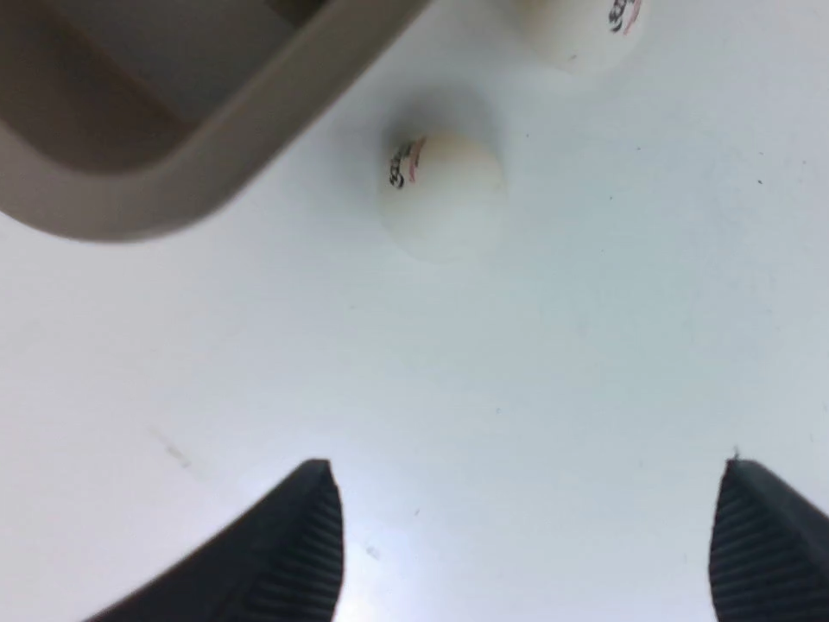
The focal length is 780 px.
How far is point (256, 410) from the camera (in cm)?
26.1
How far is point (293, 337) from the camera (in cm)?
26.2
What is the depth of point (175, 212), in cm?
16.8
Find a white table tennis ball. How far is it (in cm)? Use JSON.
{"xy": [442, 191], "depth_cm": 24.9}
